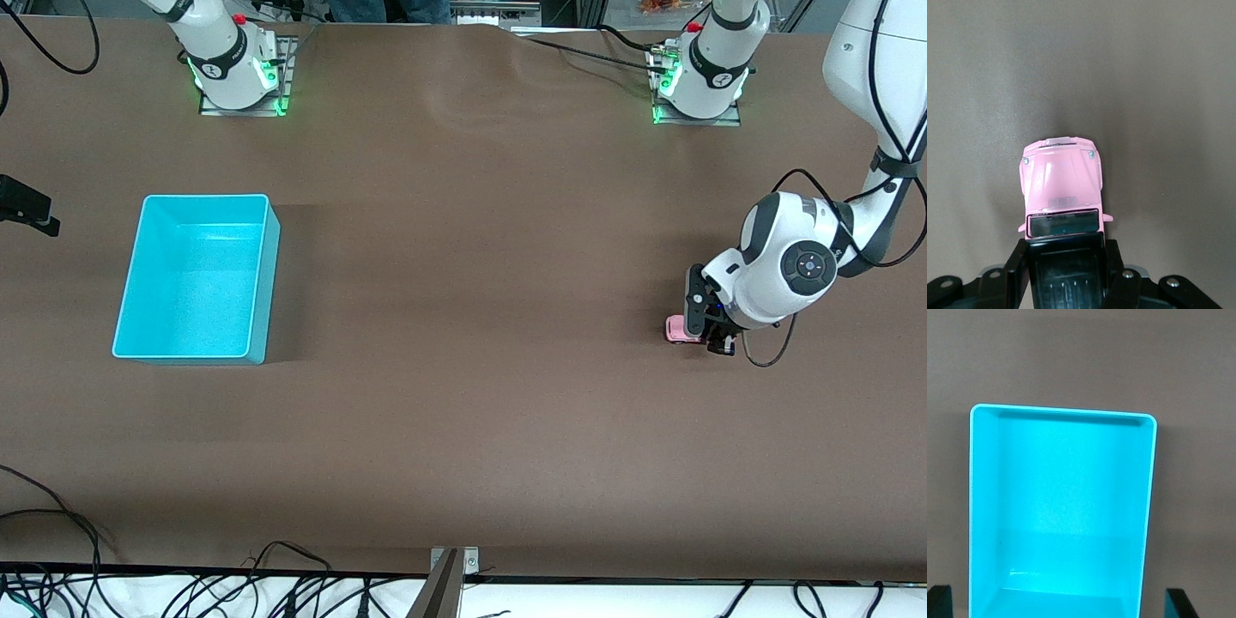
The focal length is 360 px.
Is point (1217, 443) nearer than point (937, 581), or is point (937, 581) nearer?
point (1217, 443)

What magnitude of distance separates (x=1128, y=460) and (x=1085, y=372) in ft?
0.492

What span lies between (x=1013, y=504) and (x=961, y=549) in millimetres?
122

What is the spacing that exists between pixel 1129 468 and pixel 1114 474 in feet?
0.082

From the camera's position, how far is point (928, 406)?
571 mm

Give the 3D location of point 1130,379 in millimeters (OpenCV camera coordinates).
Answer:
(75, -127, 549)

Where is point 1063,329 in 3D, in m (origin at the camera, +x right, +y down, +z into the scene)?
(-0.027, -0.202, 0.543)

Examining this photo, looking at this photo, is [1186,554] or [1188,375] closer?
[1188,375]

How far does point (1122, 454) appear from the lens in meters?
0.562

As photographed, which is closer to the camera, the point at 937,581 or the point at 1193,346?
the point at 1193,346

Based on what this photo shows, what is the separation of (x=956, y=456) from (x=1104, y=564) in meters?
0.296

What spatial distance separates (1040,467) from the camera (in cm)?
57.1

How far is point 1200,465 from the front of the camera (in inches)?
22.12

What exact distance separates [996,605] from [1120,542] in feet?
0.708

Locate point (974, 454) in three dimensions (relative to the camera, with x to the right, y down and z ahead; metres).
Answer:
(-0.142, -0.012, 0.481)

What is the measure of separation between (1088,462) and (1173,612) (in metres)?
0.441

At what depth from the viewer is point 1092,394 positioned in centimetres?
55.5

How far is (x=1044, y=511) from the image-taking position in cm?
58.2

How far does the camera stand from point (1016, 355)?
1.812 ft

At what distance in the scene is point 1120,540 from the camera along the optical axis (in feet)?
1.908

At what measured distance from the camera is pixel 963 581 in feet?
2.010
